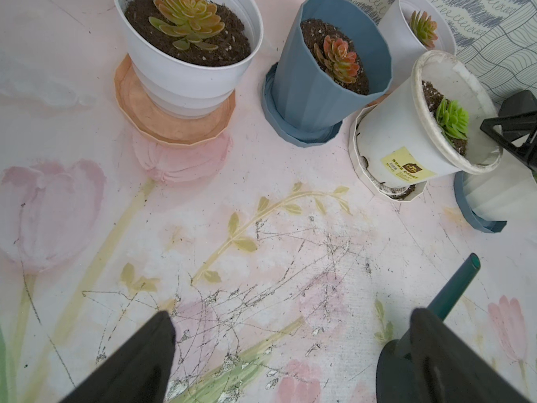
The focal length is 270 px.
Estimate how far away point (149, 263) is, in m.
0.272
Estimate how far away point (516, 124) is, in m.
0.345
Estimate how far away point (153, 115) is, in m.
0.315
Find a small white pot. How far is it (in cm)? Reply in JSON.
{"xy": [187, 89], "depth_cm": 25.1}
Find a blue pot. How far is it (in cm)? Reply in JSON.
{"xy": [311, 101], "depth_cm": 31.8}
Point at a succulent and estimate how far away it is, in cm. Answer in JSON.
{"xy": [184, 8], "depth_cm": 24.8}
